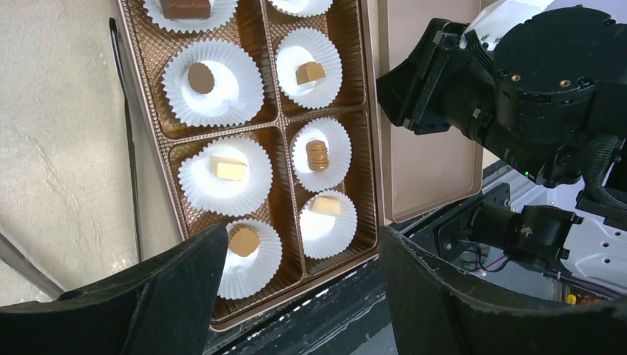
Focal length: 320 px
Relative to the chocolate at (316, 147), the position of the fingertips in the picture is lower.
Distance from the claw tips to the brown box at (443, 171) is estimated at 38 cm.
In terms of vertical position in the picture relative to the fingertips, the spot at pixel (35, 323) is further down.
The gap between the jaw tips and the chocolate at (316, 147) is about 19 cm.
